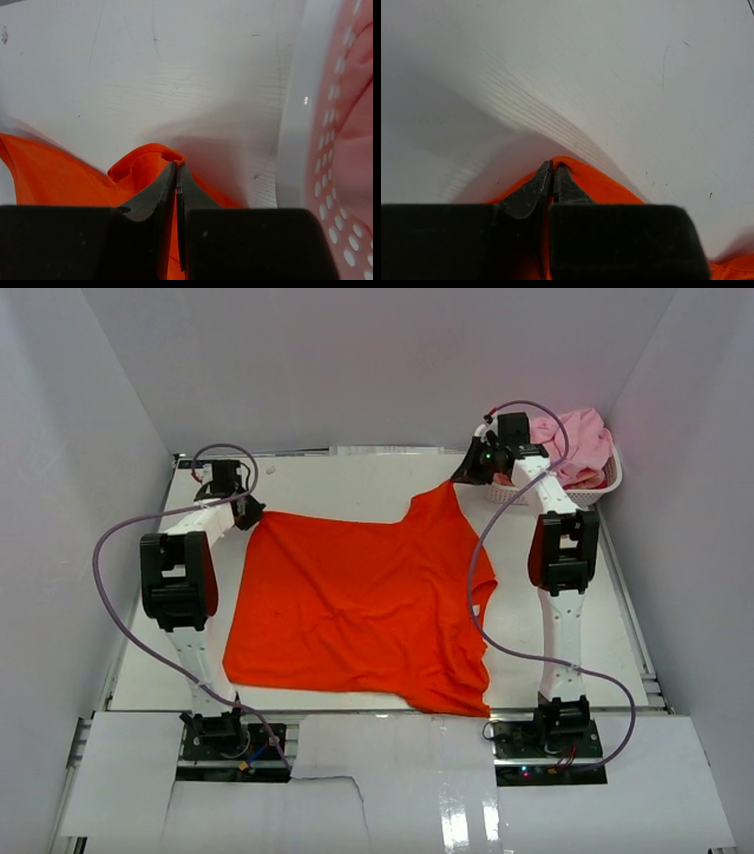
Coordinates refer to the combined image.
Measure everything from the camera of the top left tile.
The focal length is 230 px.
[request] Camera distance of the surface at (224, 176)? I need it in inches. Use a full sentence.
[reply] The range from the camera to the surface at (224, 176) is 8.4 inches.
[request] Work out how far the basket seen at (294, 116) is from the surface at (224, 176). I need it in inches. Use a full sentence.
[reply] A straight line from the basket seen at (294, 116) to the surface at (224, 176) would be 5.1 inches long.
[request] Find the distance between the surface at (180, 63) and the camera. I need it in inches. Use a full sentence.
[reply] Looking through the camera, the surface at (180, 63) is about 8.6 inches away.
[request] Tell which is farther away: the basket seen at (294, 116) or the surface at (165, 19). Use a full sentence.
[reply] Of the basket seen at (294, 116) and the surface at (165, 19), the one with the larger depth is the surface at (165, 19).
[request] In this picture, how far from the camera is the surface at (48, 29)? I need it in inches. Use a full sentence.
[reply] Looking through the camera, the surface at (48, 29) is about 13.5 inches away.
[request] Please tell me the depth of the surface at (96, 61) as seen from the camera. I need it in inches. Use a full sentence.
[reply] The distance between the lens and the surface at (96, 61) is 11.4 inches.
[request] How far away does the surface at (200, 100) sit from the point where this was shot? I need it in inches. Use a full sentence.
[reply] The camera is separated from the surface at (200, 100) by 8.4 inches.
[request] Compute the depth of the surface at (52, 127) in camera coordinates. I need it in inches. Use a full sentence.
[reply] The estimated depth of the surface at (52, 127) from the camera is 15.1 inches.
